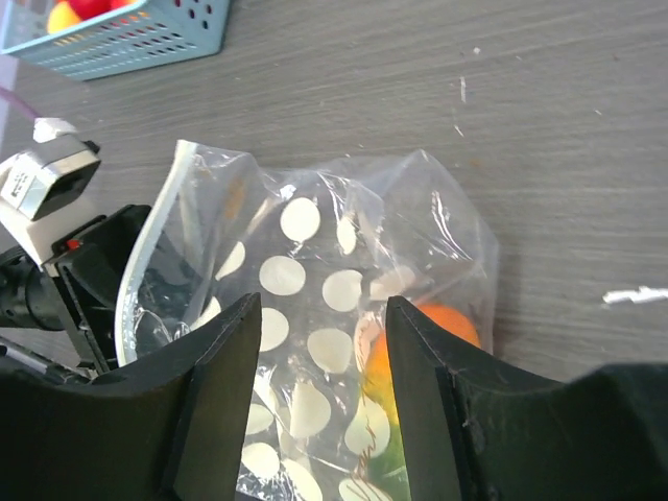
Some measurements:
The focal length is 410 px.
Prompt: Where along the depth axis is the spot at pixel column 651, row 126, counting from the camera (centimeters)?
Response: 19.8 cm.

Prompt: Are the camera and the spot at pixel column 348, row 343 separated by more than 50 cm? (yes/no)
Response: No.

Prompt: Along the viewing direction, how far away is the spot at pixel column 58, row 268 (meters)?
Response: 0.240 m.

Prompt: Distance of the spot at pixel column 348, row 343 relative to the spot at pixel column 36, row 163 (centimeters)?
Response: 19.9 cm.

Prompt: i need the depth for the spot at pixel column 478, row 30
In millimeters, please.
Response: 251 mm.

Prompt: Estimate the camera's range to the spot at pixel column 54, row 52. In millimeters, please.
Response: 423 mm.

